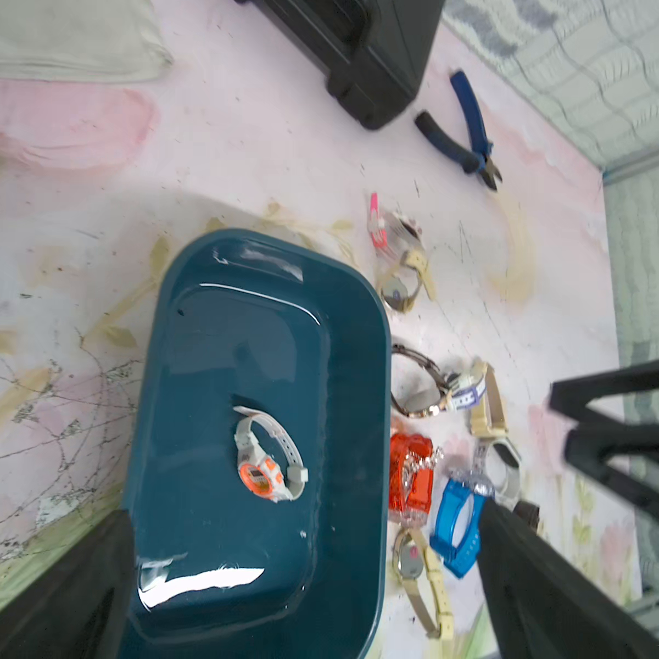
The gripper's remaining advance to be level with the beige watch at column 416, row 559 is 5.4 inches.
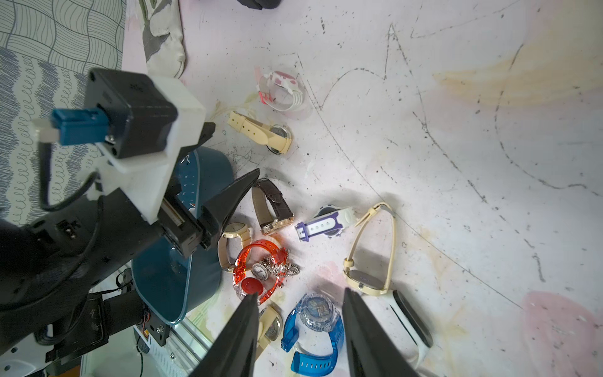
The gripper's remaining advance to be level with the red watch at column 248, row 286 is 4.9 inches.
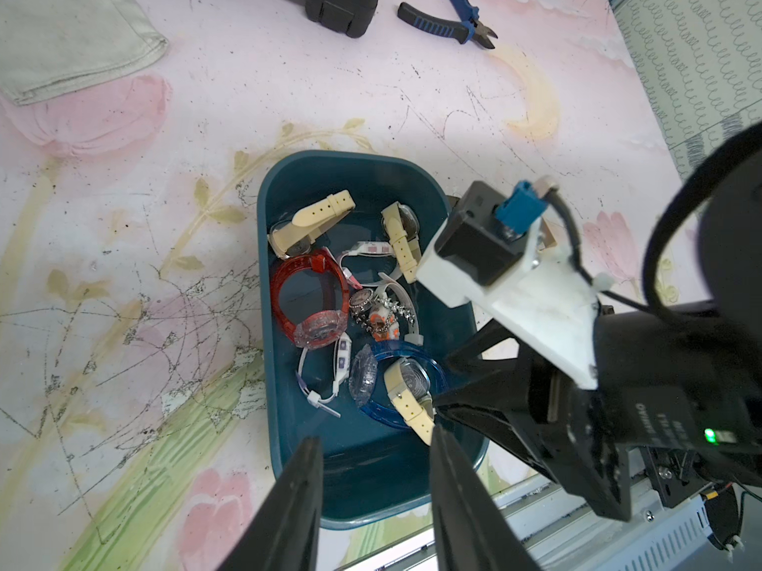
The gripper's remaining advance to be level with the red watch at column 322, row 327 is 5.4 inches.
